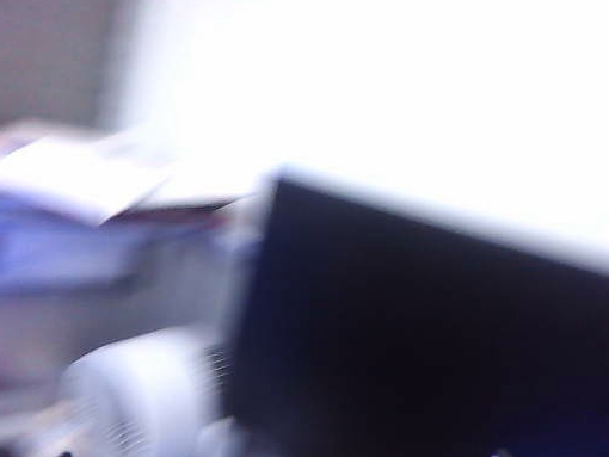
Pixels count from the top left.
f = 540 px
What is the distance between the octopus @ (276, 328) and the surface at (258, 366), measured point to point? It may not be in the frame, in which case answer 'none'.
none
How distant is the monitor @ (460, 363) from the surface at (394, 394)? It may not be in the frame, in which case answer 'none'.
8.0 cm
